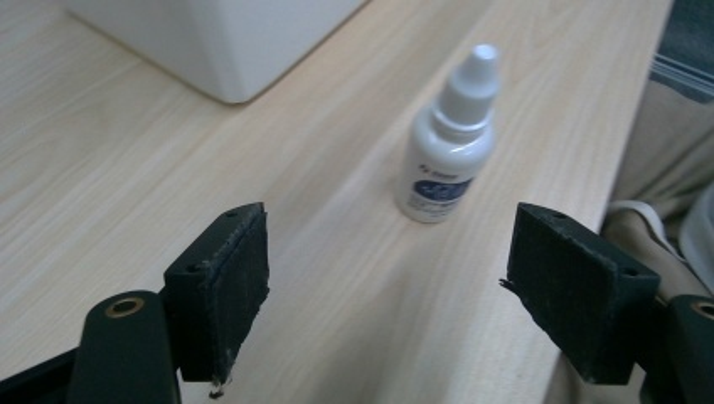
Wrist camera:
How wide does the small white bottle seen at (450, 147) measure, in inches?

approx. 1.1 in

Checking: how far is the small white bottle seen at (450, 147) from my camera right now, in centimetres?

approx. 12.6 cm

